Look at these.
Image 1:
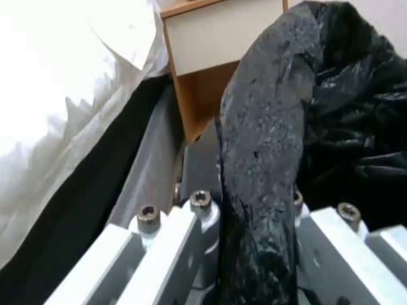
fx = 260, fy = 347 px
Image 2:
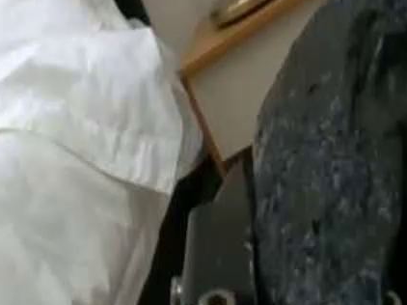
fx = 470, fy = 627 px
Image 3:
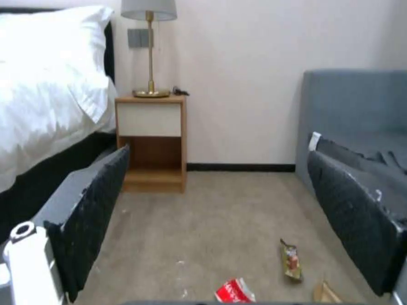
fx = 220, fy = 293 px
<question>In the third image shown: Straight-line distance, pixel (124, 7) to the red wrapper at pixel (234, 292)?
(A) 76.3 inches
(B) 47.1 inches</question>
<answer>B</answer>
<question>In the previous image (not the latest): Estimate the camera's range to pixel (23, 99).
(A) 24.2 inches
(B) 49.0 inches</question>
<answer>A</answer>
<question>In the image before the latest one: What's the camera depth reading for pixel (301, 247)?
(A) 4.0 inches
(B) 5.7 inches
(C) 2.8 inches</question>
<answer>A</answer>
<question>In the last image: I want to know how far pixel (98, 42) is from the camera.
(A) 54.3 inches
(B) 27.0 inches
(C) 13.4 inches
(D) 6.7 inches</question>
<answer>A</answer>
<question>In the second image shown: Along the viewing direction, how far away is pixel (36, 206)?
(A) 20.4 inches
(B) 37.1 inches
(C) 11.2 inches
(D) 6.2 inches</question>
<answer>A</answer>
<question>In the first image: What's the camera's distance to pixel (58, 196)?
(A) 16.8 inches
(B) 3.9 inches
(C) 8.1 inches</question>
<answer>A</answer>
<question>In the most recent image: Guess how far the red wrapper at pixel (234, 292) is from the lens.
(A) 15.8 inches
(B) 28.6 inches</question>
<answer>B</answer>
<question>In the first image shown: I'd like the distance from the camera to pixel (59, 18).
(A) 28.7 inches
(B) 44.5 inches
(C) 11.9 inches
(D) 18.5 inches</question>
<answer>D</answer>
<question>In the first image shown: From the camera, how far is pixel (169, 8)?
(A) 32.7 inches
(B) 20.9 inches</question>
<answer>A</answer>
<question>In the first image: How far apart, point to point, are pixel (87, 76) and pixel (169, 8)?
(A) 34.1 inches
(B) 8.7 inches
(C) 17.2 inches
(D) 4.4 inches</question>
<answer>C</answer>
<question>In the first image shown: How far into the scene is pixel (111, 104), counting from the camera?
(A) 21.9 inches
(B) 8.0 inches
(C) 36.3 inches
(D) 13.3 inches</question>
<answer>A</answer>
